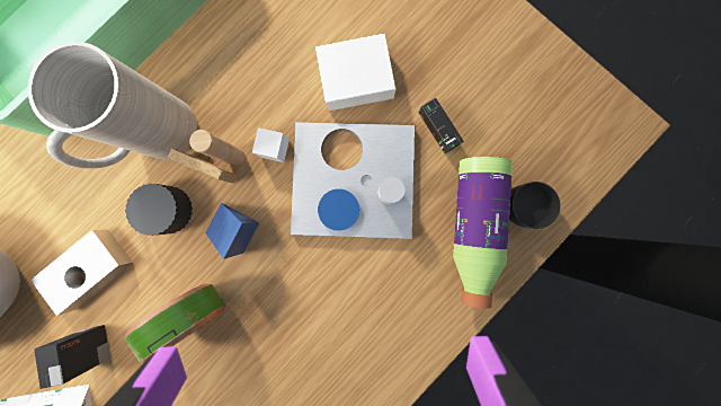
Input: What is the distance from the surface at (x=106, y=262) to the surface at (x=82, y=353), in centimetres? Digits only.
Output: 9.6
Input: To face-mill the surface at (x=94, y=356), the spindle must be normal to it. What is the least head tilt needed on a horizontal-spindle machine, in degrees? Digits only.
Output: 0
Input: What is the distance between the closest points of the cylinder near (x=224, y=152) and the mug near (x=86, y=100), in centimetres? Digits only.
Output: 4.4
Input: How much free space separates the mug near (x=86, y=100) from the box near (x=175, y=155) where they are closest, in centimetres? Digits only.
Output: 0.7
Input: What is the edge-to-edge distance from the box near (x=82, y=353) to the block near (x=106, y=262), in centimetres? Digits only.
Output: 2.5
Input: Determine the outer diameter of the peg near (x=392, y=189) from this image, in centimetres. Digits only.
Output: 2.6
